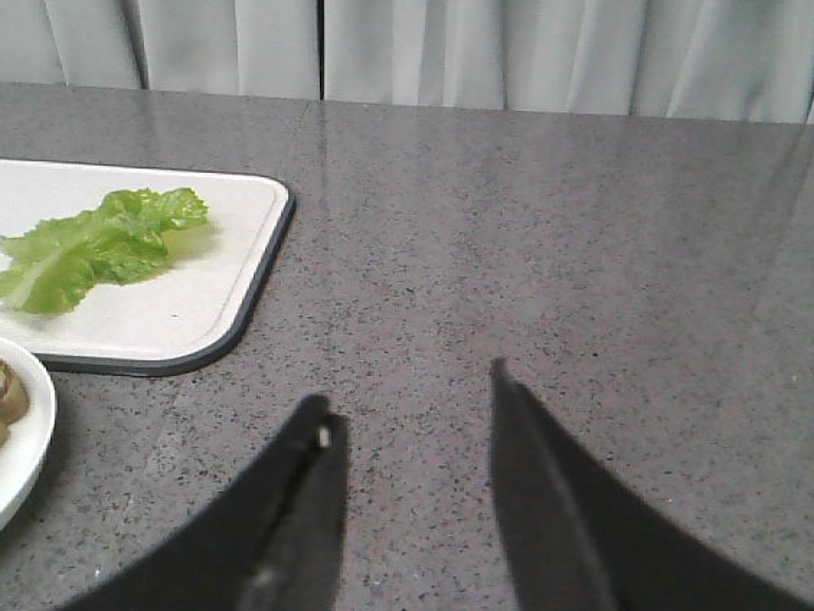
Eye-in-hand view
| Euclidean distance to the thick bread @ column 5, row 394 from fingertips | 31.1 cm |
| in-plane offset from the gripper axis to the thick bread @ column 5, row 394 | left 20.0 cm, down 12.0 cm |
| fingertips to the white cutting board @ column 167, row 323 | 34.3 cm |
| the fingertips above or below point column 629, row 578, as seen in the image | above |
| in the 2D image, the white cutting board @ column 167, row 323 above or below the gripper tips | above |
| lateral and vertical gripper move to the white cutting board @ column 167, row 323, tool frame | left 14.6 cm, down 12.1 cm |
